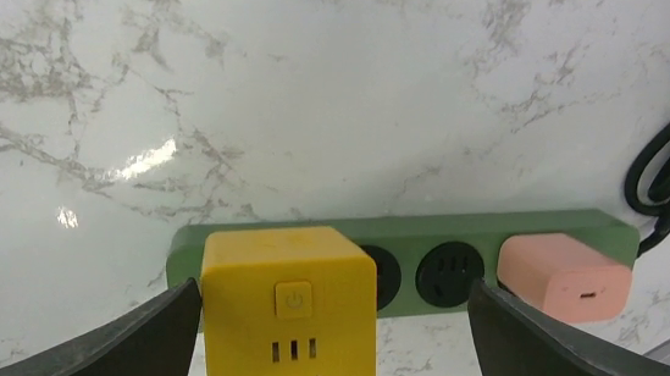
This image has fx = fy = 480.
### Copying the photo's arrangement of the yellow cube plug and the green power strip onto a shelf, which side would the yellow cube plug occupy, left or right?
1: left
2: right
1

### If the green power strip were turned to face toward the yellow cube plug, which way would it face in the image, left or right?
1: left
2: right
1

### Considering only the yellow cube plug and the green power strip, is the yellow cube plug in the foreground or the background?
1: the foreground
2: the background
1

